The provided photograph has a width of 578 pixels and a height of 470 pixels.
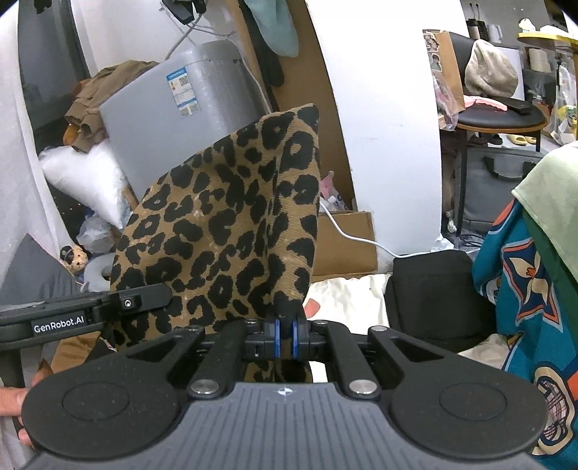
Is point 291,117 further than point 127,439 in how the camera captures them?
Yes

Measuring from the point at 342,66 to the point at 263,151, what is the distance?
490 mm

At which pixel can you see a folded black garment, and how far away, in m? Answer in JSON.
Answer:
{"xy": [434, 289], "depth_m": 0.612}

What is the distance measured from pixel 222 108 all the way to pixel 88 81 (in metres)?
0.80

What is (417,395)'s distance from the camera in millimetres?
52

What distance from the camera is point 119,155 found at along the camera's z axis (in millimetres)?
811

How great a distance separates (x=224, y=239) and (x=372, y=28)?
1.841ft

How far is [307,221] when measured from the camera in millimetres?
131

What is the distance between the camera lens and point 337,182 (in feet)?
3.33

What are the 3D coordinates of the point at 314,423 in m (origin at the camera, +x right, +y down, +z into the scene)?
(0.006, 0.037, 0.047)

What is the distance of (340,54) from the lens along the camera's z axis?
0.47 metres

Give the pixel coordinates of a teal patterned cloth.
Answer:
(524, 297)

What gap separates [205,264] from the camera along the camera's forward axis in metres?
0.19

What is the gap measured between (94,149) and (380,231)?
1.05 metres

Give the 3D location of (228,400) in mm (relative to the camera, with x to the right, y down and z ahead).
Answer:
(-13, 35, 53)

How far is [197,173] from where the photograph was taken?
7.12 inches

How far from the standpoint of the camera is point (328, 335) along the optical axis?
92 mm

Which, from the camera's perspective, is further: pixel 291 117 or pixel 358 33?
pixel 358 33

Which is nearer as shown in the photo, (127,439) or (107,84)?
(127,439)
